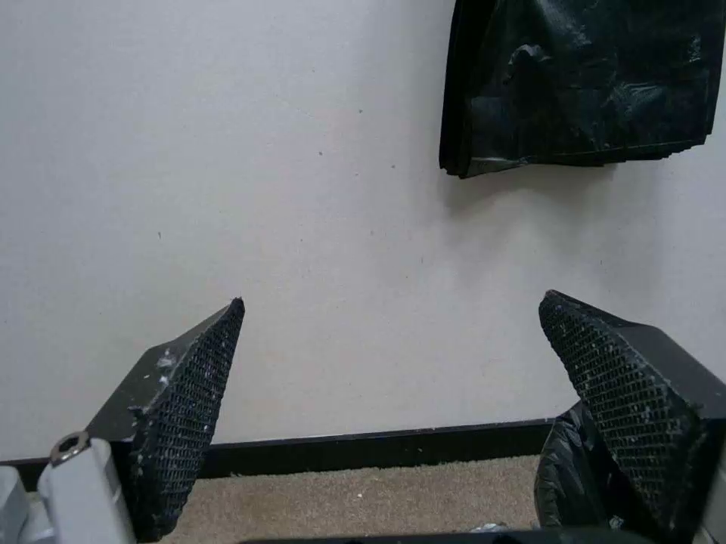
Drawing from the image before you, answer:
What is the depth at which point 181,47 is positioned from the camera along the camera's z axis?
43.0 centimetres

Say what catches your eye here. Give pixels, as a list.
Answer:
- bag (564, 483)

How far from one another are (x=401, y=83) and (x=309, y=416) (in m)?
0.429

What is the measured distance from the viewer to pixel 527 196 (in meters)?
0.512

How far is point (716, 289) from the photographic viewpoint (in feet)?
1.888

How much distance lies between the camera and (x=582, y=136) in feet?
1.236

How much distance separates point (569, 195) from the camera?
51.6 cm

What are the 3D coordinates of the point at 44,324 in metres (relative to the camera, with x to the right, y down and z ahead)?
(-0.475, 0.057, 0.543)

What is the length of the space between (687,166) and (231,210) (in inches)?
24.93

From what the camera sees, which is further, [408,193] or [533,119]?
[408,193]

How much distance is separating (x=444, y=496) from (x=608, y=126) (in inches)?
18.85

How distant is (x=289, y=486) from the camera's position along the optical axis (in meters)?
0.654

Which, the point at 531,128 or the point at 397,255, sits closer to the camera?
the point at 531,128

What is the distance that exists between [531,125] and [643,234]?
29.5cm

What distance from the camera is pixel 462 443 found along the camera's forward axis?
0.656 m

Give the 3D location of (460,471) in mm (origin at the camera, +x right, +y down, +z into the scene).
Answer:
(175, 264, 653)

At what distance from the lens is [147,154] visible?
468mm
